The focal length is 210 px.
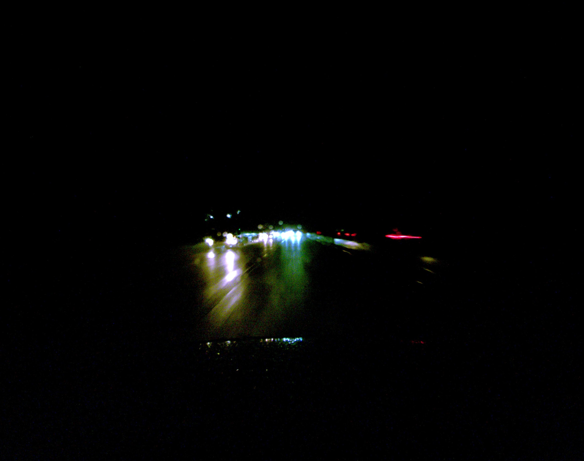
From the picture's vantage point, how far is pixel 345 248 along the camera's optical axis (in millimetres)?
14011

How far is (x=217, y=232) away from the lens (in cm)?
2061

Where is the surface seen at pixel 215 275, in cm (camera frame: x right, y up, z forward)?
(-312, -170, 821)

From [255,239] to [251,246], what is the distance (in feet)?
28.7

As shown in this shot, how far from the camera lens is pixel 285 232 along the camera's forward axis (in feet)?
261

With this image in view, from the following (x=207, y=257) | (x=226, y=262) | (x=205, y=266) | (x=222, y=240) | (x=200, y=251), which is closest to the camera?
(x=205, y=266)

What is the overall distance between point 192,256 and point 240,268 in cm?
764

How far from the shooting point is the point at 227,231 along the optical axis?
20618 millimetres

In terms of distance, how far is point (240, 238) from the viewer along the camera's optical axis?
23756mm

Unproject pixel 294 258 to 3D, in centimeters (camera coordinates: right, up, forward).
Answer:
(5, -151, 1186)

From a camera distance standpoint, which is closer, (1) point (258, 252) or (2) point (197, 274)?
(2) point (197, 274)

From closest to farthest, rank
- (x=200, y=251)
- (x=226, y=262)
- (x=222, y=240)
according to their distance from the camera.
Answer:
(x=226, y=262) < (x=200, y=251) < (x=222, y=240)

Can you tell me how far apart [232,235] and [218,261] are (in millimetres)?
9223

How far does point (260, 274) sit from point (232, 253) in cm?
874

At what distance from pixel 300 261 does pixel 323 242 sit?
1365 cm

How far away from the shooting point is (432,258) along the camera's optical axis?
19.9 ft

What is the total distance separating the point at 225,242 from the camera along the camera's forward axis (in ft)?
67.7

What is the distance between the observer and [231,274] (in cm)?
837

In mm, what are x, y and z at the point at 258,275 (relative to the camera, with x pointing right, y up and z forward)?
(-1308, -1634, 7787)

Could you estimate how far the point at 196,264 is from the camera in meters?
11.3

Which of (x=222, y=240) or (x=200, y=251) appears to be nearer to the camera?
(x=200, y=251)

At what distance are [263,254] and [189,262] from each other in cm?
477
